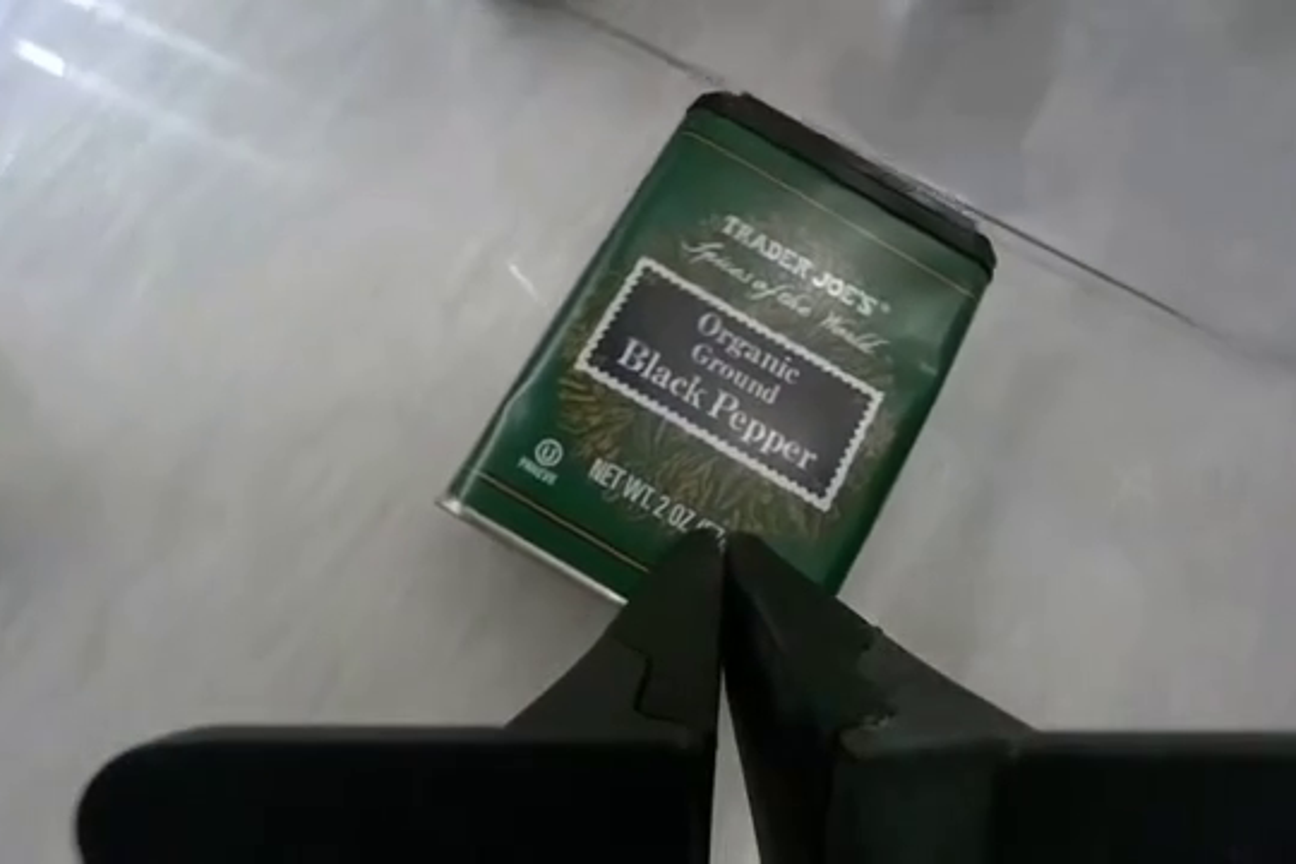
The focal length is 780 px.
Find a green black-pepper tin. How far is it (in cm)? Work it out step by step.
Pixel: (718, 361)
Opposite edges: (613, 596), (849, 154)
Size in the image = √((849 − 613)² + (596 − 154)²) = 501 px
Actual size ≈ 7.0 cm
Distance = focal length × actual size / size in the image = 780 × 7.0 / 501 = 10.9 cm
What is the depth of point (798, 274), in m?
0.11
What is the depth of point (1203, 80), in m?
0.15
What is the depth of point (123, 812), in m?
0.03
